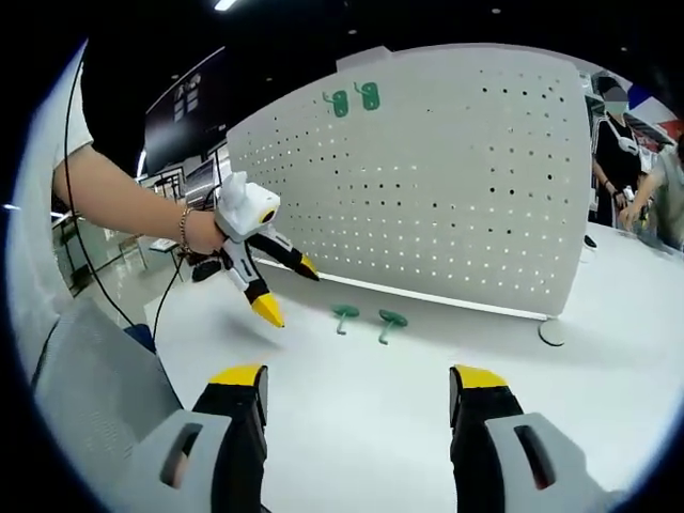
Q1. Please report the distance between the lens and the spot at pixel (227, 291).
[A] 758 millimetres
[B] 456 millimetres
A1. [B]

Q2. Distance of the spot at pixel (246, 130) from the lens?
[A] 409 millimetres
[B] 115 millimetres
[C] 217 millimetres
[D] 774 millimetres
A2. [A]

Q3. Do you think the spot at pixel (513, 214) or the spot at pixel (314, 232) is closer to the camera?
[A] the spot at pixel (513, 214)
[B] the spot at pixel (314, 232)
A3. [A]

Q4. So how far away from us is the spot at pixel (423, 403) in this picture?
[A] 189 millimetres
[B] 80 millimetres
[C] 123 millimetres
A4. [A]

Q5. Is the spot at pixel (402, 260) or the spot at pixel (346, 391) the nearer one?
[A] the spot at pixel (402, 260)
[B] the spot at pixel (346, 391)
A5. [B]

